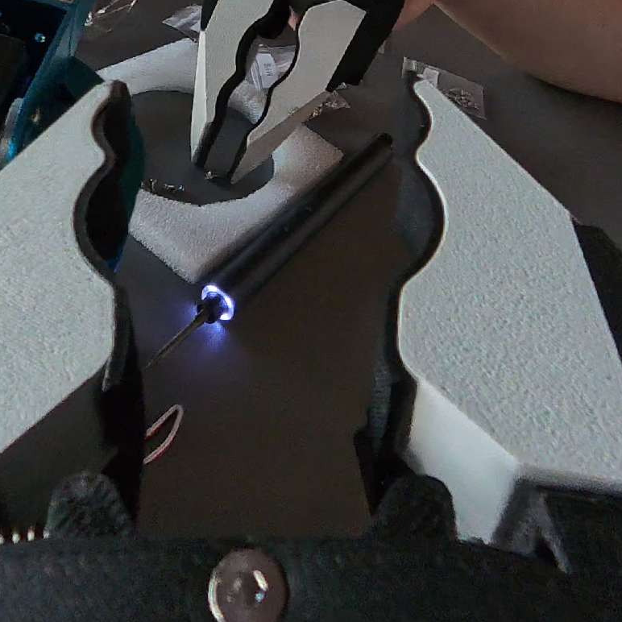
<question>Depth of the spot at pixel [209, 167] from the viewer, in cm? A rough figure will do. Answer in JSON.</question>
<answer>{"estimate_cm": 31}</answer>
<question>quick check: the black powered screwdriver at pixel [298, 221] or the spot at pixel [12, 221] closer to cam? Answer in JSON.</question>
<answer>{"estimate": "spot at pixel [12, 221]"}</answer>
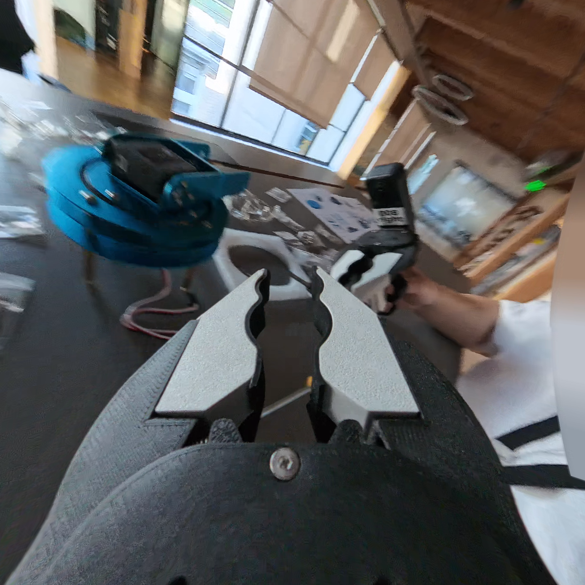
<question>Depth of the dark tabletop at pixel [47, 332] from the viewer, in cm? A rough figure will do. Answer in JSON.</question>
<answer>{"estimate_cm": 16}</answer>
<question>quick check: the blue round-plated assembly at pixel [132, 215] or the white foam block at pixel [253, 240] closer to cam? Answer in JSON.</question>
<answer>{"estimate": "blue round-plated assembly"}</answer>
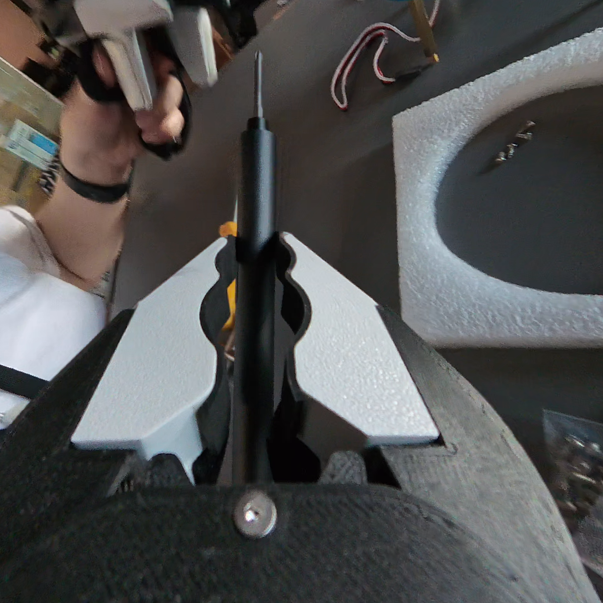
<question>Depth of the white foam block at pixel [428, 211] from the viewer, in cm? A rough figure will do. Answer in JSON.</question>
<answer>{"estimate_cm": 15}</answer>
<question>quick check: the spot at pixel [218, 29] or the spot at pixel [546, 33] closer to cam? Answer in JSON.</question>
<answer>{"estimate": "spot at pixel [546, 33]"}</answer>
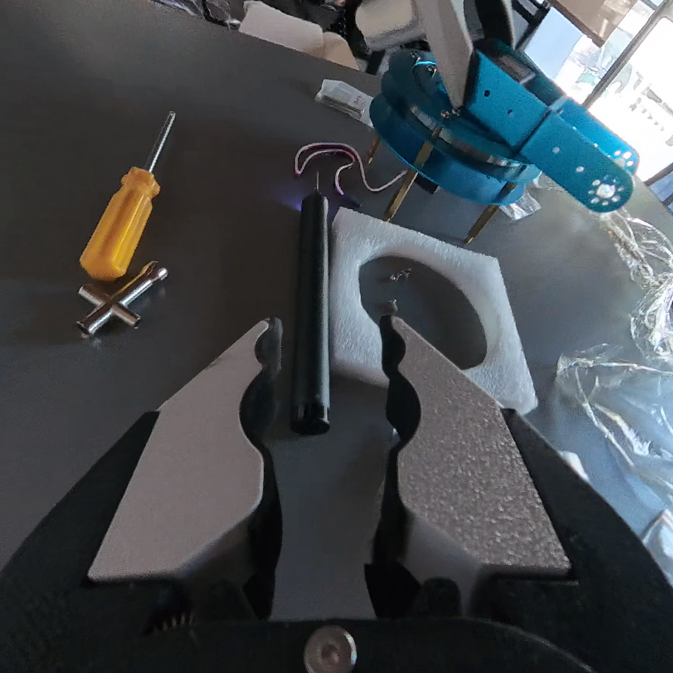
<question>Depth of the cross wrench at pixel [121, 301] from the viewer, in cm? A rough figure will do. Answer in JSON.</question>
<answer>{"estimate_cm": 18}</answer>
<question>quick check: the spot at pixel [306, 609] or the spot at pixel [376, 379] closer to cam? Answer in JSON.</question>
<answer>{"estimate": "spot at pixel [306, 609]"}</answer>
